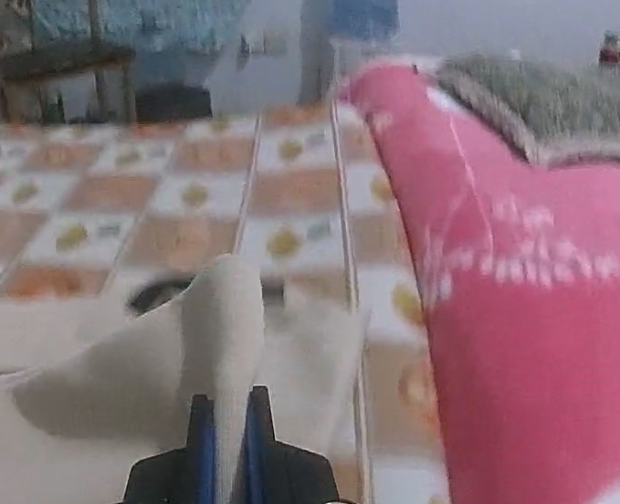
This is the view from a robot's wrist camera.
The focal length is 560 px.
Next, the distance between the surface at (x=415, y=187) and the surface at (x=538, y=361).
0.270 m
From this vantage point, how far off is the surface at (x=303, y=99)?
2.217 m
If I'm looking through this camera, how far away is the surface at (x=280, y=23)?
2.054 m
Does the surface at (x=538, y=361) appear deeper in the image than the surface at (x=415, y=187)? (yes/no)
no
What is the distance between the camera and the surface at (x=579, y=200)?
0.548 m
